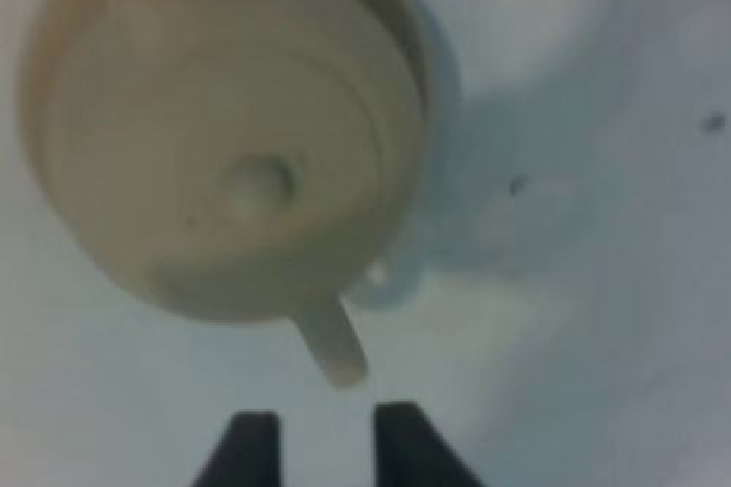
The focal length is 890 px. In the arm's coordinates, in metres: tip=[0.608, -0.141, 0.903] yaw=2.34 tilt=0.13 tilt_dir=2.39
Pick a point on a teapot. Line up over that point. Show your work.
Teapot: at (230, 146)
Going straight down, the gripper lands at: (240, 230)
Gap right in the image ~ -0.002 m
Gap up in the image ~ 0.017 m
Image right, in the arm's axes = (cos(yaw), sin(yaw)) = (cos(2.34), sin(2.34)) = (-0.696, 0.718)
Image up, in the arm's axes = (-sin(yaw), cos(yaw)) = (-0.718, -0.696)
Move = gap right * image right + gap up * image up = -0.002 * (-0.696, 0.718) + 0.017 * (-0.718, -0.696) = (-0.011, -0.013) m
Goal = tip + move = (0.608, -0.141) + (-0.011, -0.013) = (0.597, -0.154) m
Length of the move = sqrt((-0.011)**2 + (-0.013)**2) = 0.017 m
Lined up already (within 0.02 m)? 0.017 < 0.02, so yes
